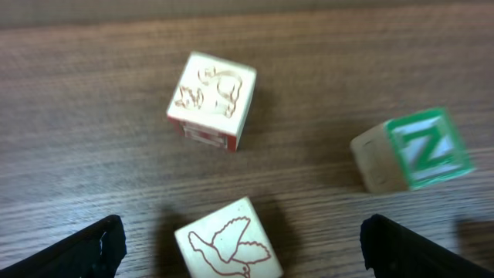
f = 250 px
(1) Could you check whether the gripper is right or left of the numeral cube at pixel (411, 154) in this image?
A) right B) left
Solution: B) left
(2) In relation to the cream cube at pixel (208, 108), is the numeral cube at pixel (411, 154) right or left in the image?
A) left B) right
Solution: B) right
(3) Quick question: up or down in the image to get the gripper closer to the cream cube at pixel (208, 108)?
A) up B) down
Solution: A) up
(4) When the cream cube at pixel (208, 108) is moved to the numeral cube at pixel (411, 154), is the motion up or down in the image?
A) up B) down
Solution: B) down
